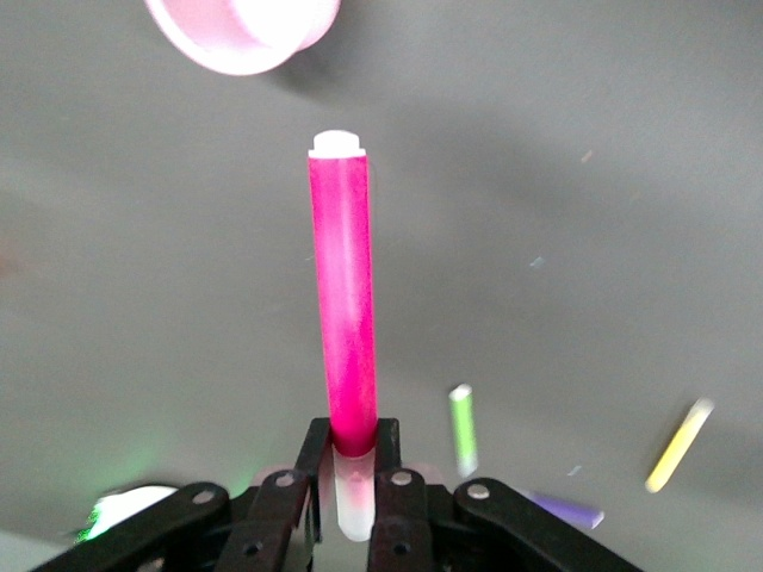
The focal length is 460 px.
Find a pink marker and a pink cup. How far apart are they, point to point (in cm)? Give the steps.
Pink marker: at (343, 310), depth ≈ 12.7 cm
Pink cup: at (246, 31), depth ≈ 32.2 cm
Difference across the image ≈ 20.6 cm
Depth difference = 32.2 − 12.7 = 19.5 cm
Straight-line distance = √(difference across the image² + depth difference²) = √(20.6² + 19.5²) = 28.4 cm
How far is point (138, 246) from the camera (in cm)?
43.2
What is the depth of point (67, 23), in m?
0.336
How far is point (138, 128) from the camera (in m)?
0.373
